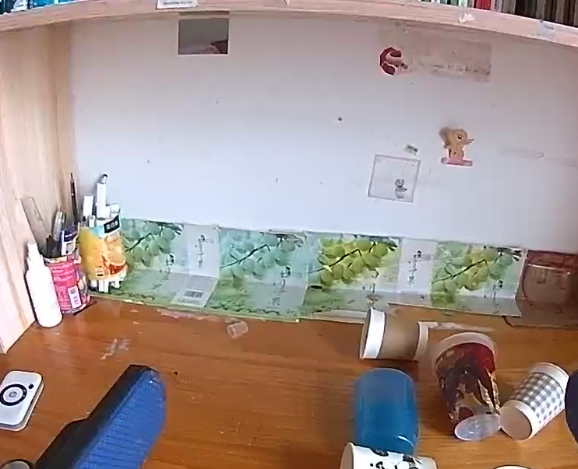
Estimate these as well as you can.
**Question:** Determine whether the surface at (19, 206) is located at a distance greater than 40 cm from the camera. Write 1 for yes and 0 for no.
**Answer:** 1

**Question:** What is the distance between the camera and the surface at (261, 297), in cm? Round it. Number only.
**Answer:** 80

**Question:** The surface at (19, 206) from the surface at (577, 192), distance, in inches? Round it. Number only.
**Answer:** 35

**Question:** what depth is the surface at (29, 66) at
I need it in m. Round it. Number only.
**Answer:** 0.62

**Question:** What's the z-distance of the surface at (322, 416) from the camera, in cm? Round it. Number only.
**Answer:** 55

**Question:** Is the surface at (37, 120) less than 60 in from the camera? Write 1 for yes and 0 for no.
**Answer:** 1

